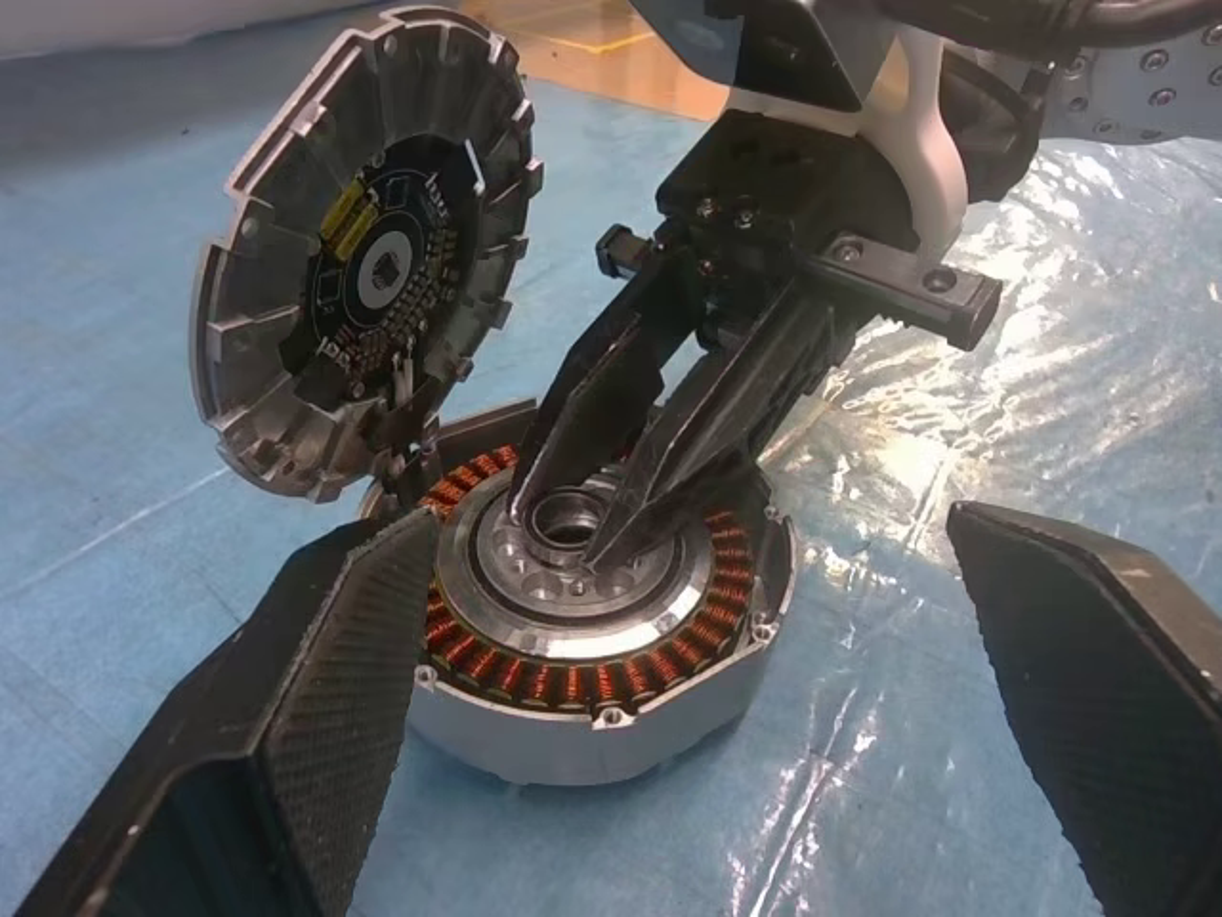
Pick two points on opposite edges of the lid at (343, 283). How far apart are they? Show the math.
Actual size ~ 8.9 cm
Edges: (226, 457), (507, 43)
Apparent size = sqrt((507 - 226)**2 + (457 - 43)**2) = 500 px
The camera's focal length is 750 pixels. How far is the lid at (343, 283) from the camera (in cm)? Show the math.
Depth = focal length * actual size / apparent size = 750 * 8.9 / 500 = 13.3 cm
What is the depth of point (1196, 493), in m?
0.237
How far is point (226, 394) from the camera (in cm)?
11.3
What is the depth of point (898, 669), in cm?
18.1
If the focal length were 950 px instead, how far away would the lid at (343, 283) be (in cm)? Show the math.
Depth = focal length * actual size / apparent size = 950 * 8.9 / 500 = 16.9 cm
